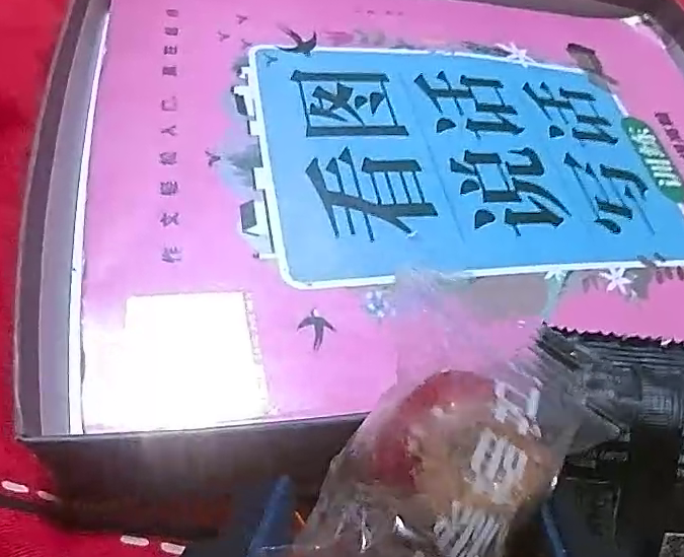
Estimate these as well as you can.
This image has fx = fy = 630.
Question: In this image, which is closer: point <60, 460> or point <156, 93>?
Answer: point <60, 460>

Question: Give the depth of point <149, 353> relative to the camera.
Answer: 15.6 centimeters

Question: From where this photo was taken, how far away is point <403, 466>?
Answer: 10.5 centimeters

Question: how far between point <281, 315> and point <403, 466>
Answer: 7.4 centimeters

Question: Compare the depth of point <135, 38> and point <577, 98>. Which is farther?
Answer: point <577, 98>

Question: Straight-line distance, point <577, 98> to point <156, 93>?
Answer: 17.9 centimeters

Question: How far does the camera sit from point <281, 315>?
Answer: 17.1 centimeters

